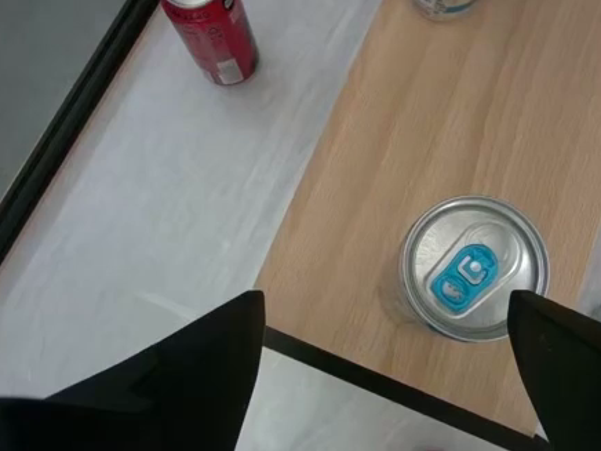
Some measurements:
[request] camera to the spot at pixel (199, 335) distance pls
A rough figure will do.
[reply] Roughly 8 cm
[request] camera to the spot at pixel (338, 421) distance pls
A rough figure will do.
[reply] Roughly 40 cm
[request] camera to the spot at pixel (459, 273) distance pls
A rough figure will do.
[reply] Roughly 15 cm
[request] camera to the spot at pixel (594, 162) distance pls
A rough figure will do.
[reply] Roughly 28 cm
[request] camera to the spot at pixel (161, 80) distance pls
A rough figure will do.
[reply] Roughly 49 cm
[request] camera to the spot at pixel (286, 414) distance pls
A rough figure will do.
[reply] Roughly 41 cm
